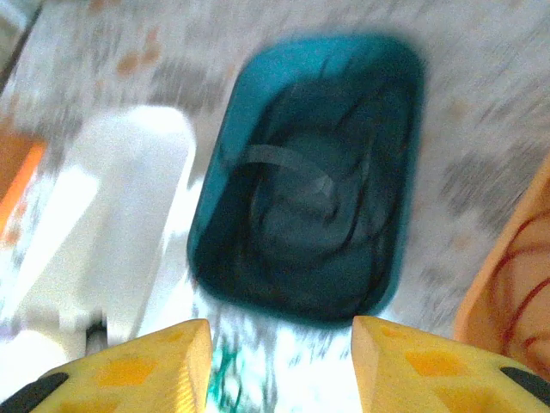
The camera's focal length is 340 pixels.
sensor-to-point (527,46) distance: 29 centimeters
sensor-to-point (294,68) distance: 33 centimeters
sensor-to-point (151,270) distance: 35 centimeters
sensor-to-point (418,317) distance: 26 centimeters
